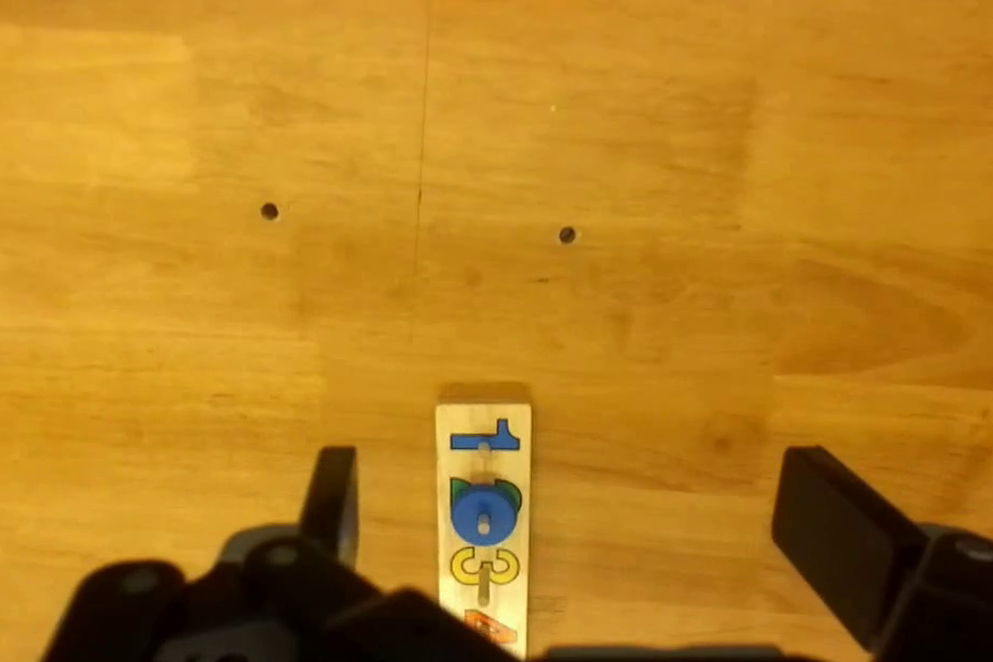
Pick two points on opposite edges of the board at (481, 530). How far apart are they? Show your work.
Real span ≈ 5.3 cm
Endpoints: (438, 530), (529, 530)
Span in the image = 529 - 438 = 91 px
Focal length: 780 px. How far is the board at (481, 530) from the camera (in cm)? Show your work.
Depth = focal length × real span / span in the image = 780 × 5.3 / 91 = 45.4 cm
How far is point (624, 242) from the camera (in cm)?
41.7
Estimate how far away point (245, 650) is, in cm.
11.1
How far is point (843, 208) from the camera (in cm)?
40.4
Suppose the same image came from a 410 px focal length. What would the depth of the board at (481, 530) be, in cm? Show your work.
Depth = focal length × real span / span in the image = 410 × 5.3 / 91 = 23.9 cm
